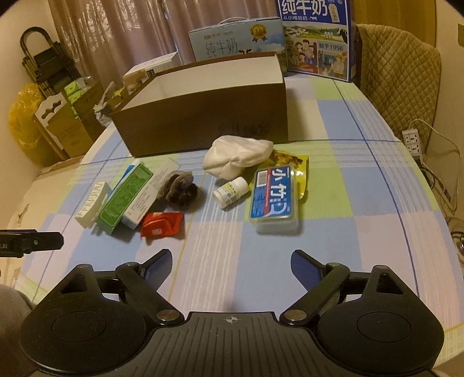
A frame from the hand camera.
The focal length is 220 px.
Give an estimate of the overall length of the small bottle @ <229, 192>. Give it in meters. 0.050
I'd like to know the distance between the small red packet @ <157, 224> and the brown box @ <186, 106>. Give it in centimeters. 20.6
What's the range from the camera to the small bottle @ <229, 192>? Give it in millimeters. 297
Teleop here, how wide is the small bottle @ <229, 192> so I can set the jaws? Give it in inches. 1.1
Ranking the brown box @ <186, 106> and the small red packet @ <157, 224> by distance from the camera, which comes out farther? brown box
